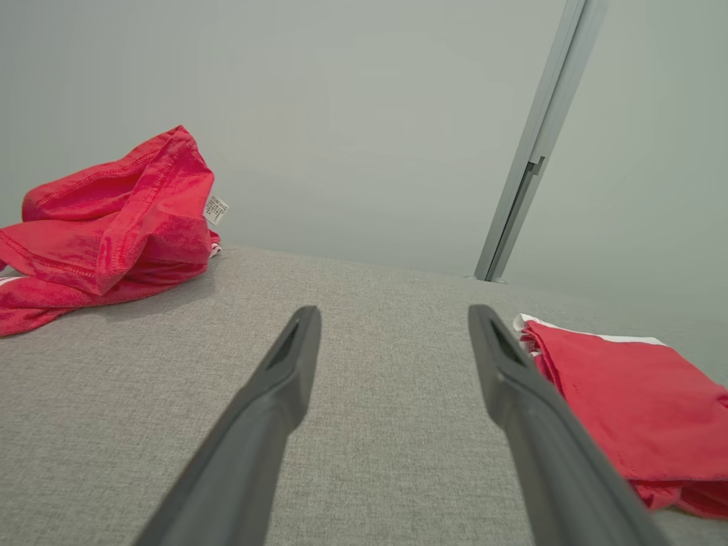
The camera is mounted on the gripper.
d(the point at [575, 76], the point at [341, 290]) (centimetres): 57
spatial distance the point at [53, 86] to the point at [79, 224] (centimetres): 49
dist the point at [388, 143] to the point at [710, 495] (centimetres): 62
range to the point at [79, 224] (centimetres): 32
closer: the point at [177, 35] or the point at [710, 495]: point at [710, 495]
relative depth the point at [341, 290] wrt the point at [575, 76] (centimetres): -23
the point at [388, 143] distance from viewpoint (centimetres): 66
